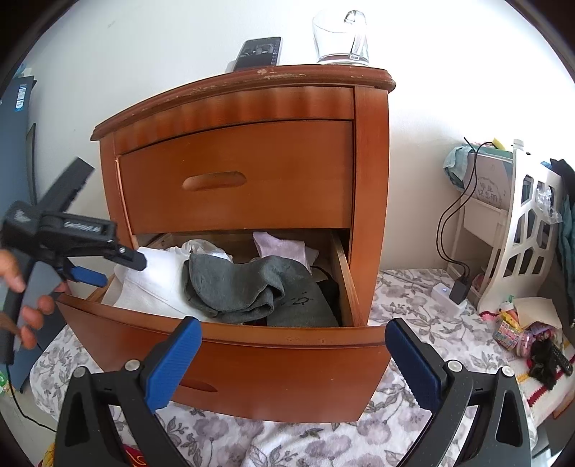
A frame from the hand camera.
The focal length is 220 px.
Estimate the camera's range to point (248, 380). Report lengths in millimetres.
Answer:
155 mm
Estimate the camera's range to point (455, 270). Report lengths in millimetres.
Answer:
640 mm
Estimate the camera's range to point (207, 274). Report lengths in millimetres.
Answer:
256 mm
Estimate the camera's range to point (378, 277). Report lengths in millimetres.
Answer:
665 mm
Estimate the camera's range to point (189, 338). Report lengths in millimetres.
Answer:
95 mm
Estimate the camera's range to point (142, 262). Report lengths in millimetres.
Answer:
192 mm
